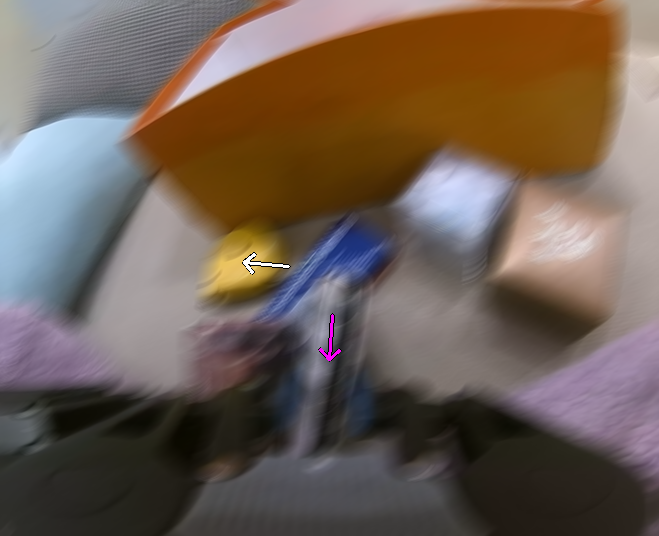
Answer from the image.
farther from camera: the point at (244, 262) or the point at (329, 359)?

The point at (244, 262) is deeper.

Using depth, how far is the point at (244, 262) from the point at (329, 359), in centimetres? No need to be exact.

It's about 12 cm.

